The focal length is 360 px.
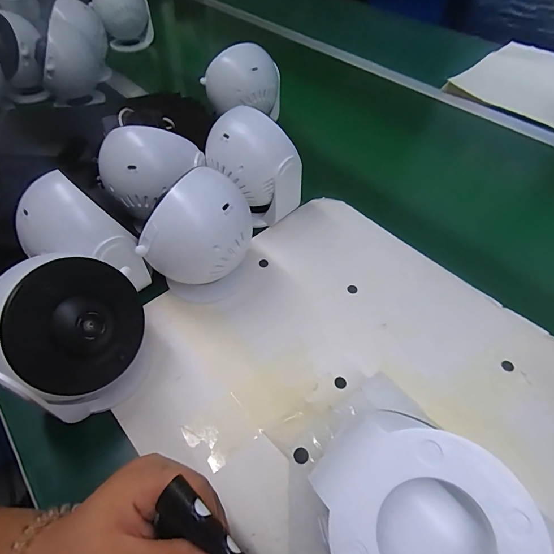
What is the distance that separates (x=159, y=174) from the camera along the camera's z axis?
1.169ft

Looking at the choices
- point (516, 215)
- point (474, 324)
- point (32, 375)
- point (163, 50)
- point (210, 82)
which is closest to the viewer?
point (32, 375)

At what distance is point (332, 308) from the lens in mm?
372

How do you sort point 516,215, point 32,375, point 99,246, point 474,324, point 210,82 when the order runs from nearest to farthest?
point 32,375, point 99,246, point 474,324, point 210,82, point 516,215

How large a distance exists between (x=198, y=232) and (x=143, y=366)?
0.136 meters

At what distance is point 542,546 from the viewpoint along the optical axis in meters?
0.142

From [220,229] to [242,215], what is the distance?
0.087 ft

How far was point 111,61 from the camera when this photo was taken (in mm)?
834

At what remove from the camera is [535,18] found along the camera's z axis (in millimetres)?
887

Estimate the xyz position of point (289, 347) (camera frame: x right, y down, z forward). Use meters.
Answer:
(0.012, 0.068, 0.346)

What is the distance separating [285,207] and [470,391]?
0.890ft

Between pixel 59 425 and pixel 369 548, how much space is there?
10.24 inches

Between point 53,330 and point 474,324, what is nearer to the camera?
point 53,330

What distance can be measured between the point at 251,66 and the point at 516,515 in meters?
0.540

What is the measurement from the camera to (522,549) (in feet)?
0.469

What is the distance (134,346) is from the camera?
0.286m

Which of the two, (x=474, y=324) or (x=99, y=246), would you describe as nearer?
(x=99, y=246)

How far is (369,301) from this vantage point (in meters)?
0.374

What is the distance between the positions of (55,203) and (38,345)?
0.416ft

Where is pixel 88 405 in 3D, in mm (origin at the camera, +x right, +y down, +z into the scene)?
(-155, 105, 289)

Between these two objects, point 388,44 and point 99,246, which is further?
point 388,44

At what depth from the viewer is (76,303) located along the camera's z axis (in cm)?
25.1

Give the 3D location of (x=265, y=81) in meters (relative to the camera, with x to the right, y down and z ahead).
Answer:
(-0.016, -0.275, 0.515)
